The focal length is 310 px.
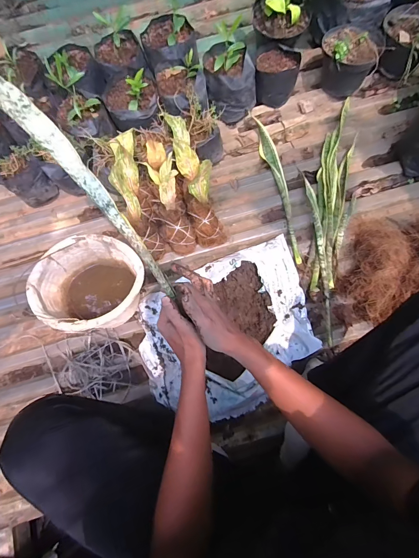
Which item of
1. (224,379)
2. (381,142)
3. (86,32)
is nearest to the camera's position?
(224,379)

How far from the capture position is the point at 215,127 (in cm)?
88.0

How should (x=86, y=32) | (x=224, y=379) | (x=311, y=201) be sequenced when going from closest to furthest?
1. (x=224, y=379)
2. (x=311, y=201)
3. (x=86, y=32)

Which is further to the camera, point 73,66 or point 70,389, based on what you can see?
point 73,66

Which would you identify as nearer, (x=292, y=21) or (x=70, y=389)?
(x=70, y=389)

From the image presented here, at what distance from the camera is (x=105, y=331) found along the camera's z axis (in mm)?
831

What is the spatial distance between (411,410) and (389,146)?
0.827 m

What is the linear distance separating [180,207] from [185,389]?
50.7 cm

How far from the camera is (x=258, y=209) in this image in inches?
36.70

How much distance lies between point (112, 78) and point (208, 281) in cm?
74.5

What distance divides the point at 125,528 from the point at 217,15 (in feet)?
4.888

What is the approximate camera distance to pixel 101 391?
78.6cm

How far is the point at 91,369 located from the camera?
2.627 ft

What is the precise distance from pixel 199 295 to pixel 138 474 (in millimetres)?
277

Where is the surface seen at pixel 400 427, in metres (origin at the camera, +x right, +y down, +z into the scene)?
(0.264, 0.206, 0.429)

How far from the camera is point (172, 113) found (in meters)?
0.882

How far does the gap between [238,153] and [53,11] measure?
96.1cm

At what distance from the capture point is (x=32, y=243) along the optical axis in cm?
93.1

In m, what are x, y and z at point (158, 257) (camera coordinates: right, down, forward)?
(-0.139, -0.059, 0.848)

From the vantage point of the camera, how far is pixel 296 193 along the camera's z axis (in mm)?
915

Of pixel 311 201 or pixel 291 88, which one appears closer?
pixel 311 201

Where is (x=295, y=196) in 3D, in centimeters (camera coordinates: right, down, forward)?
(25.5, -24.4, 91.8)

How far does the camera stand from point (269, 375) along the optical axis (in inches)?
18.43
